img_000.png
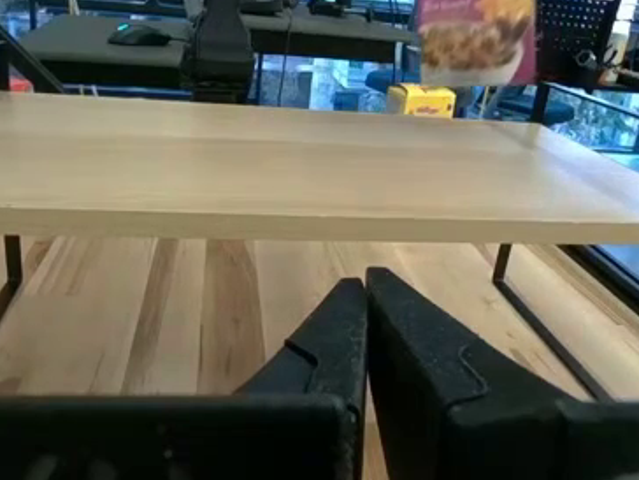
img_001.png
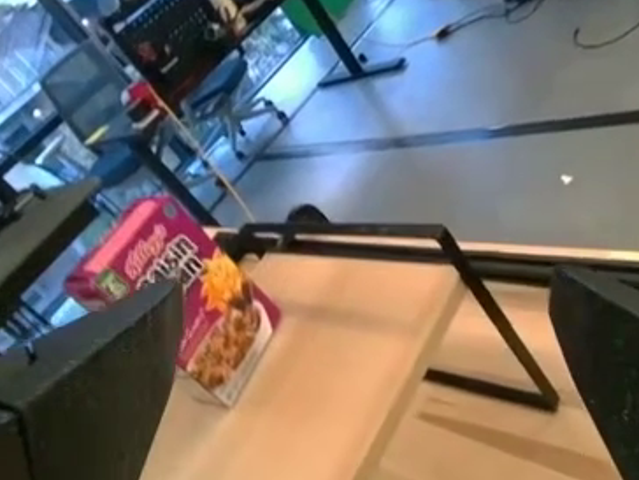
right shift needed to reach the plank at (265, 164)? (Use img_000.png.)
No.
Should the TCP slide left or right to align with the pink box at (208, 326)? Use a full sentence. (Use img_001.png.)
To reach the pink box at (208, 326), the hand has to go left.
